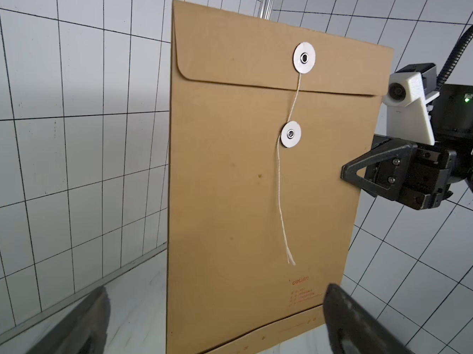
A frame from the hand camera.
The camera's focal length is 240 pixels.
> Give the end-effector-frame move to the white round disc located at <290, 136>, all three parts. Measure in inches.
right: 3.1 inches, up: 0.2 inches and forward: 5.8 inches
